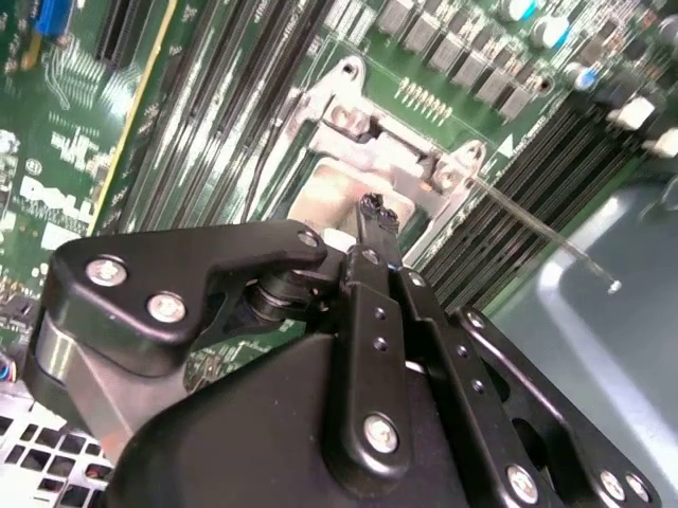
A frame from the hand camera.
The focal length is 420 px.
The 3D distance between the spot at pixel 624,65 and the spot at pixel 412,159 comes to 8 centimeters.
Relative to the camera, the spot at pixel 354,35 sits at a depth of 14 centimeters.
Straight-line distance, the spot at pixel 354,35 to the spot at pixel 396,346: 10 centimeters.
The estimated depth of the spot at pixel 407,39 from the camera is 13 centimeters.
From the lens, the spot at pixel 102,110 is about 14 centimeters away.
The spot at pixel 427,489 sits 7 centimeters from the camera.
